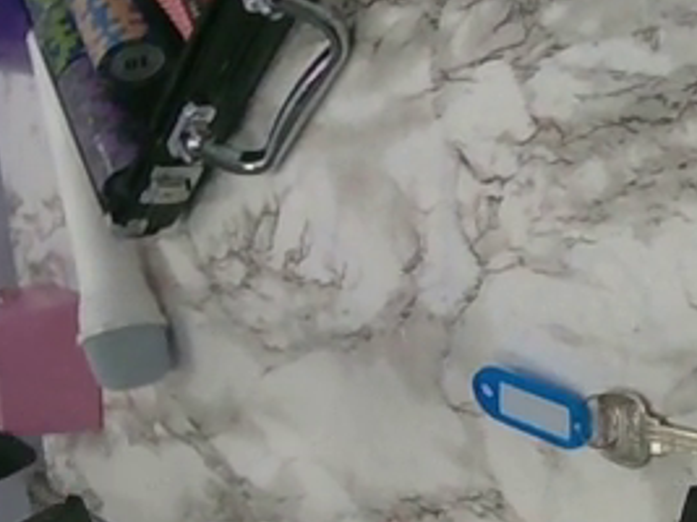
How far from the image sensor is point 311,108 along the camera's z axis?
0.447 m

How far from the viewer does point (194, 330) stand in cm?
57.2

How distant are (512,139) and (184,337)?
0.940 feet

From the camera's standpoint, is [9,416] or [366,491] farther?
[9,416]

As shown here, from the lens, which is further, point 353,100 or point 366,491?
point 366,491

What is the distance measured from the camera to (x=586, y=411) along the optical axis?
33.6cm

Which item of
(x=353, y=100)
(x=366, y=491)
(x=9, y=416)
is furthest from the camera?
(x=9, y=416)

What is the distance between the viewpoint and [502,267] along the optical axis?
0.364m

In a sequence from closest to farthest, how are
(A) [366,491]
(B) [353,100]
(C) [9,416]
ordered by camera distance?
(B) [353,100] < (A) [366,491] < (C) [9,416]

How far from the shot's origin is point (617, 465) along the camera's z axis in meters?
0.330

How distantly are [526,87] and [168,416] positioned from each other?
0.355 meters

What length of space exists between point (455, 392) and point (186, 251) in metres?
0.223

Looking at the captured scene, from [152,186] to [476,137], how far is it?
19.5 centimetres

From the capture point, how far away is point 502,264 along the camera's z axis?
0.364 meters

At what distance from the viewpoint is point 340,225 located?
1.455ft

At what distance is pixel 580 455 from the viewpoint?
1.125ft

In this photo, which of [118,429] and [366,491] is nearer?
[366,491]

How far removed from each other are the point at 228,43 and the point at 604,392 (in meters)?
0.215

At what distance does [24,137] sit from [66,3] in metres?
0.214

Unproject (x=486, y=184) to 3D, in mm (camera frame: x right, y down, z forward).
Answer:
(49, -27, 366)

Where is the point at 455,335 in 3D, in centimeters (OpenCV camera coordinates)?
(4.1, 2.9, 39.0)

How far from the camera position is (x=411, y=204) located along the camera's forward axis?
1.321 feet

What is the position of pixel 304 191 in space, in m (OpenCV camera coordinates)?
(-0.019, -0.030, 0.463)
